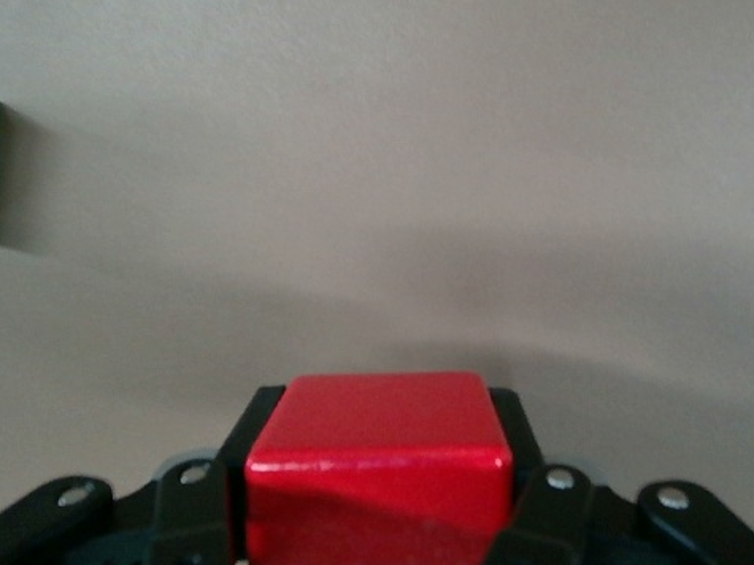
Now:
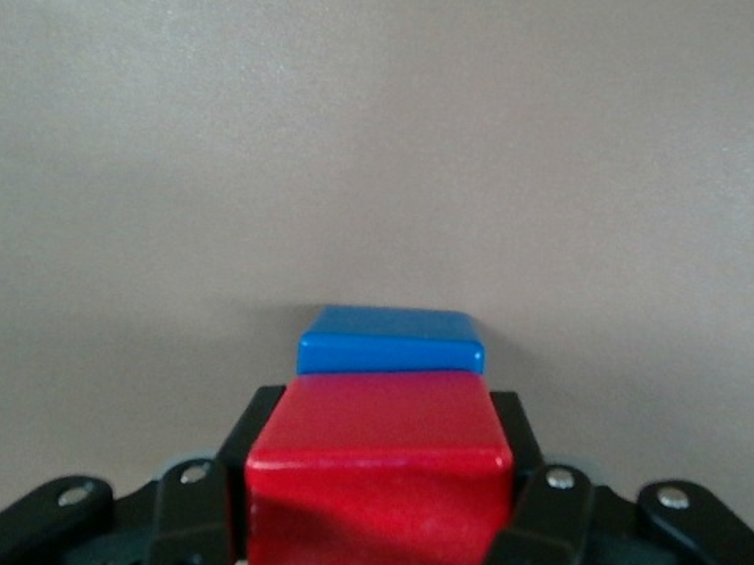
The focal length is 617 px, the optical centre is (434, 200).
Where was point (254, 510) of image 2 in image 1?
on the gripper
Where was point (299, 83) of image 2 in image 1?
[360, 203]
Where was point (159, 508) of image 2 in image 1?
on the gripper
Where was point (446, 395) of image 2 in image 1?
moved
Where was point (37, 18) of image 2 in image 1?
[135, 160]
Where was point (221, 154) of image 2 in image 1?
[298, 268]
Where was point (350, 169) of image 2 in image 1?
[408, 275]
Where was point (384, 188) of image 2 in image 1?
[439, 290]
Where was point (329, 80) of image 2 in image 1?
[386, 199]
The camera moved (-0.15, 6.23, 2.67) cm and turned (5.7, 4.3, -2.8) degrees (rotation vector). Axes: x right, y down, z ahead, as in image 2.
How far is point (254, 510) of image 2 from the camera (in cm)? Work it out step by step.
In image 1: it moves with the camera, so can't triangulate
Depth ≈ 11.4 cm
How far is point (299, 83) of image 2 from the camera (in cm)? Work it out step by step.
In image 1: (360, 203)
Lens distortion: small
Corrected for the turn = (360, 203) rotated by (-5.7, -4.3, 2.8) degrees = (310, 260)
Parallax in y = 260 - 83 = 177 px
Pixels from centre = 260 - 200 = 60 px
Depth = (focal length * move down - pixels from centre * move ahead) / parallax = (617 * 6.23 - 60 * 2.67) / 177 = (3843.91 - 160.2) / 177 = 3683.71 / 177 = 20.8 cm
